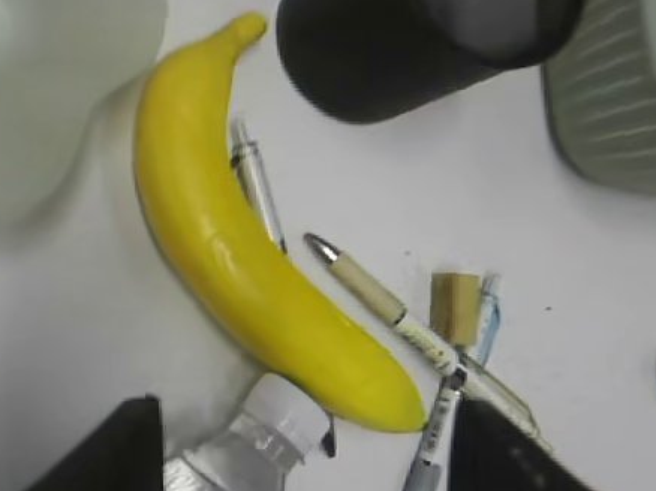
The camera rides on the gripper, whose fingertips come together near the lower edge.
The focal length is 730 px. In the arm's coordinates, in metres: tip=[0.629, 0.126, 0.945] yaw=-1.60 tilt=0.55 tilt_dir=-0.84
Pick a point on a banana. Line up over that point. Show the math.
Banana: at (204, 225)
Spot straight below the gripper: (115, 347)
Offset right in the image: about 0.026 m
Offset up in the image: about 0.045 m
Image right, in the arm's axes = (cos(yaw), sin(yaw)) = (cos(-1.60), sin(-1.60)) = (-0.029, -1.000)
Image up, in the arm's axes = (-sin(yaw), cos(yaw)) = (1.000, -0.029)
Move = offset right * image right + offset up * image up = 0.026 * (-0.029, -1.000) + 0.045 * (1.000, -0.029) = (0.044, -0.027) m
Target = tip + move = (0.629, 0.126) + (0.044, -0.027) = (0.673, 0.099) m
Length of the move = sqrt(0.044^2 + (-0.027)^2) = 0.052 m
Lined up before the move (within 0.02 m)? 0.052 >= 0.02, so no
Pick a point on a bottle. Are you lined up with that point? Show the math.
Bottle: at (223, 484)
Spot straight below the gripper: (115, 347)
Offset right in the image: about 0.031 m
Offset up in the image: about -0.044 m
Image right, in the arm's axes = (cos(yaw), sin(yaw)) = (cos(-1.60), sin(-1.60)) = (-0.029, -1.000)
Image up, in the arm's axes = (-sin(yaw), cos(yaw)) = (1.000, -0.029)
Move = offset right * image right + offset up * image up = 0.031 * (-0.029, -1.000) + (-0.044) * (1.000, -0.029) = (-0.045, -0.030) m
Target = tip + move = (0.629, 0.126) + (-0.045, -0.030) = (0.584, 0.096) m
Length of the move = sqrt((-0.045)^2 + (-0.030)^2) = 0.054 m
Lined up (within 0.02 m)? 0.054 >= 0.02, so no
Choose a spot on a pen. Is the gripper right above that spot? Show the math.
Pen: at (480, 385)
Spot straight below the gripper: (115, 347)
Offset right in the image: about 0.158 m
Offset up in the image: about -0.021 m
Image right, in the arm's axes = (cos(yaw), sin(yaw)) = (cos(-1.60), sin(-1.60)) = (-0.029, -1.000)
Image up, in the arm's axes = (-sin(yaw), cos(yaw)) = (1.000, -0.029)
Move = offset right * image right + offset up * image up = 0.158 * (-0.029, -1.000) + (-0.021) * (1.000, -0.029) = (-0.026, -0.157) m
Target = tip + move = (0.629, 0.126) + (-0.026, -0.157) = (0.603, -0.031) m
Length of the move = sqrt((-0.026)^2 + (-0.157)^2) = 0.159 m
Lined up (within 0.02 m)? 0.159 >= 0.02, so no
